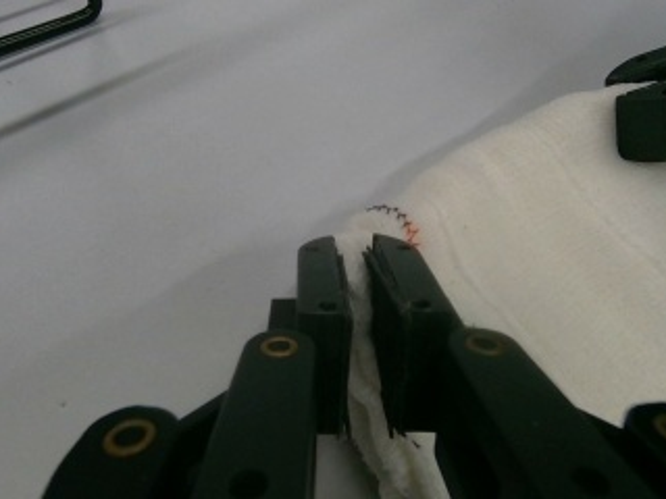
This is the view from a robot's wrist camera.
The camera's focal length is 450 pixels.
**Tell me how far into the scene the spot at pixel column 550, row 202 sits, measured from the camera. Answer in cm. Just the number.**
11

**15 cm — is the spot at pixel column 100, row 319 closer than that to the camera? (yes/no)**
Yes.

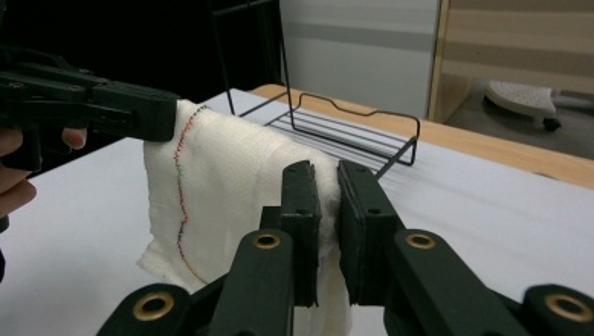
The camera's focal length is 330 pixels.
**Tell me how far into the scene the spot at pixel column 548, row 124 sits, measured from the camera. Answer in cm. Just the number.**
153

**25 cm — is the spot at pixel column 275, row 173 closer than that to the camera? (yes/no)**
Yes.

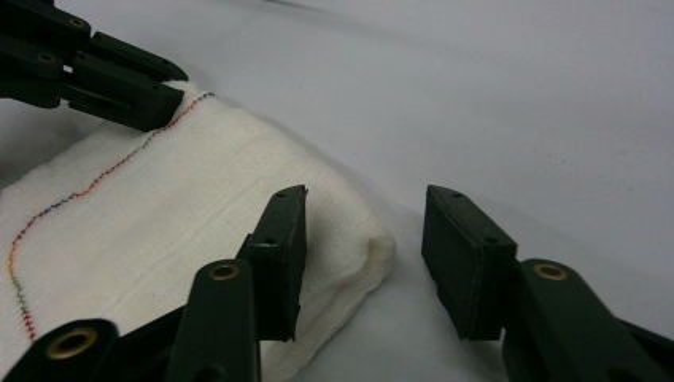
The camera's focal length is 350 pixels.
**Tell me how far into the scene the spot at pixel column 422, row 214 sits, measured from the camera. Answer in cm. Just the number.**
12

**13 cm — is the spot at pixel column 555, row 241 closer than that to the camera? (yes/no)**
Yes.

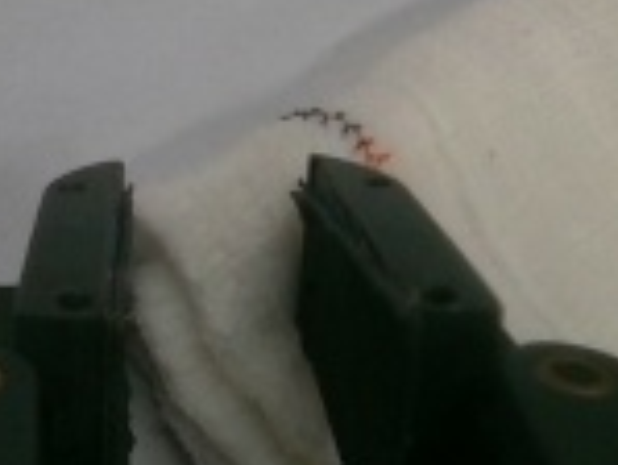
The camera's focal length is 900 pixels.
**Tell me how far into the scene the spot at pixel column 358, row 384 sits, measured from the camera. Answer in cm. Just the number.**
8

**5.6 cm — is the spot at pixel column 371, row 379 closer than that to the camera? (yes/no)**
No.

